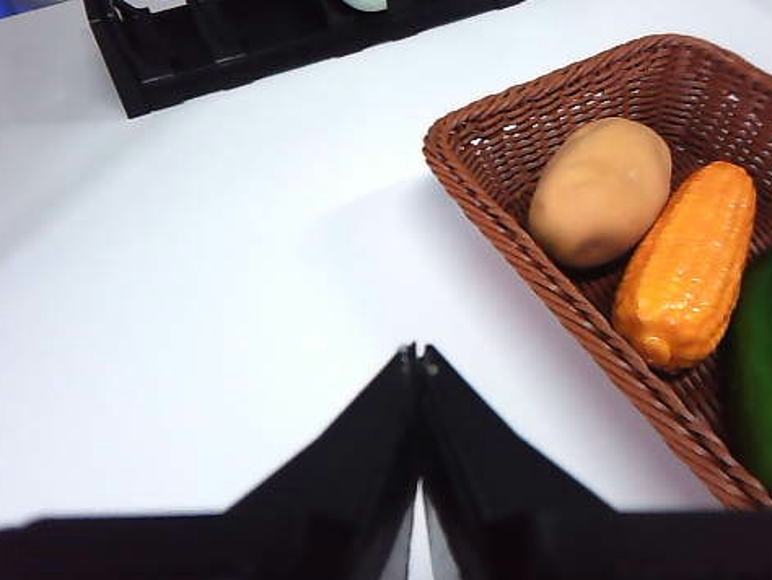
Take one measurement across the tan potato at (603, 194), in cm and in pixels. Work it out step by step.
Actual size ≈ 5.8 cm
Edges: (551, 157), (650, 228)
Size in pixels = √((650 − 551)² + (228 − 157)²) = 122 px
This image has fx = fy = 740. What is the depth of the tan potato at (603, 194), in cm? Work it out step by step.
Depth = focal length × actual size / size in pixels = 740 × 5.8 / 122 = 35.2 cm
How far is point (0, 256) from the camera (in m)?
0.450
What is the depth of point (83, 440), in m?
0.355
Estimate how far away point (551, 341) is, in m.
0.376
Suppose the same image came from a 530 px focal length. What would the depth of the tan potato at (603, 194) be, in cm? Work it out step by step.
Depth = focal length × actual size / size in pixels = 530 × 5.8 / 122 = 25.2 cm
